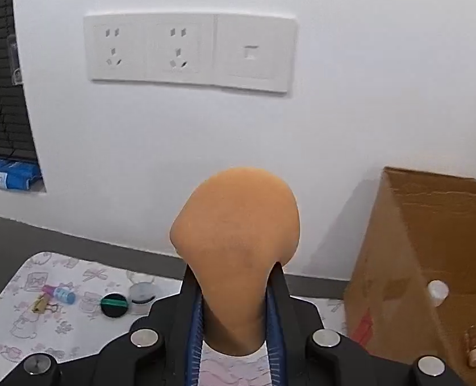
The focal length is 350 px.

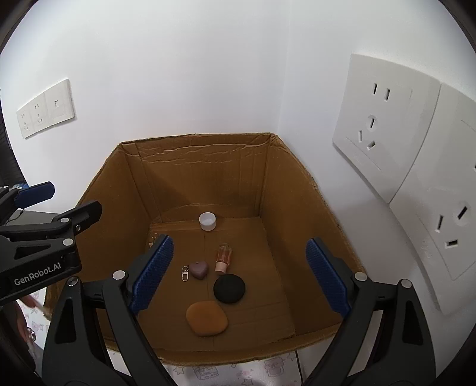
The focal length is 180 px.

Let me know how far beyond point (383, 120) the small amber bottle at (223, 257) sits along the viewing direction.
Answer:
Around 24.0 centimetres.
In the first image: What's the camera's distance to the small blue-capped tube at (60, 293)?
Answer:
Around 47.6 centimetres.
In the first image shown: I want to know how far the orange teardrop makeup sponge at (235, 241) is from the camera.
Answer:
Around 11.3 centimetres.
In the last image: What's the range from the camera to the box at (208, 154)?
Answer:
Around 31.5 centimetres.
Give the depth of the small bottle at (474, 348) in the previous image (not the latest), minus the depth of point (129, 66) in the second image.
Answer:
16.1 centimetres.
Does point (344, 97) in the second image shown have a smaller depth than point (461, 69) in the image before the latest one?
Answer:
Yep.
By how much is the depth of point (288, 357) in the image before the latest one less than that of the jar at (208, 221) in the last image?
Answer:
30.7 centimetres.
